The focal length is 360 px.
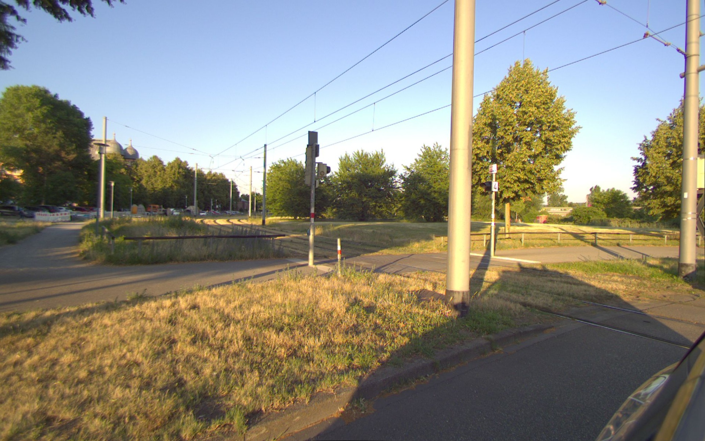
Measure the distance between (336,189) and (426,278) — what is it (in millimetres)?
40684

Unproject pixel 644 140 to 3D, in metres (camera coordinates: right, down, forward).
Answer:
(19.98, -4.90, 24.53)

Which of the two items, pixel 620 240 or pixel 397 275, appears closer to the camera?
pixel 397 275

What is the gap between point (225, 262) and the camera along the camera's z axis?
1059 cm

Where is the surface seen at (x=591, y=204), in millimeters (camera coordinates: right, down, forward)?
(48264, -2292, 72130)

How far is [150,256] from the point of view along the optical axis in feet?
32.7

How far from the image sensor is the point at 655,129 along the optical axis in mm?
23982

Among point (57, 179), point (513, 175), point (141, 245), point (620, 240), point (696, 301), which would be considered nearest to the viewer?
point (696, 301)

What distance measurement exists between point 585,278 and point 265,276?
7919mm

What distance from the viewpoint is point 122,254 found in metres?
9.93

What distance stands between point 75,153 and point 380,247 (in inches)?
3047

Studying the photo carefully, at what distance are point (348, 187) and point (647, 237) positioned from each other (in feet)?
106

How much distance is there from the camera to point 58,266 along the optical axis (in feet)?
29.7

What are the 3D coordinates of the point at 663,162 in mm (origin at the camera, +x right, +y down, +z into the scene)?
(19447, -3191, 22465)

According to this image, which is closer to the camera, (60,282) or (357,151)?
(60,282)

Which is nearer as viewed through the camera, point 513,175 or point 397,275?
point 397,275

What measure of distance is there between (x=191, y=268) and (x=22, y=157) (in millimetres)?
76617

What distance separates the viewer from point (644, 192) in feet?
80.9

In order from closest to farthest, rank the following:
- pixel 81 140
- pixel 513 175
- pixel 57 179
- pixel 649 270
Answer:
pixel 649 270 → pixel 513 175 → pixel 57 179 → pixel 81 140

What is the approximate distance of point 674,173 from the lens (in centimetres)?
2179

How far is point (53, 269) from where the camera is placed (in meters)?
8.51

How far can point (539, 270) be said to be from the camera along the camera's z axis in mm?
10765

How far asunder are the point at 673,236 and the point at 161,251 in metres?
29.7
